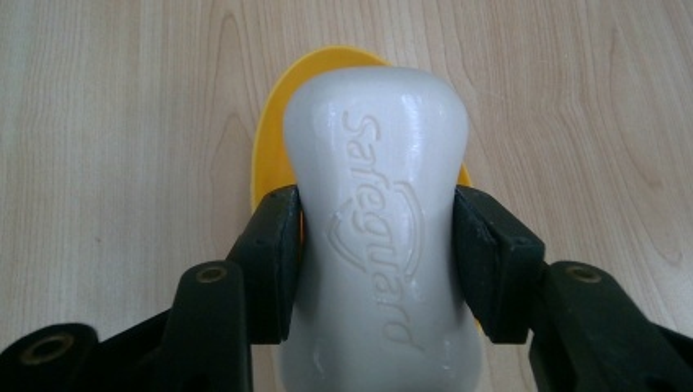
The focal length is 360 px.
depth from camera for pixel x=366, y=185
8.5 centimetres

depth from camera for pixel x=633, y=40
20.8 centimetres

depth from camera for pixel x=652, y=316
17.2 centimetres

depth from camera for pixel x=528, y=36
20.3 centimetres

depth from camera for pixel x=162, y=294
15.8 centimetres

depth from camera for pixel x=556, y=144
19.0 centimetres

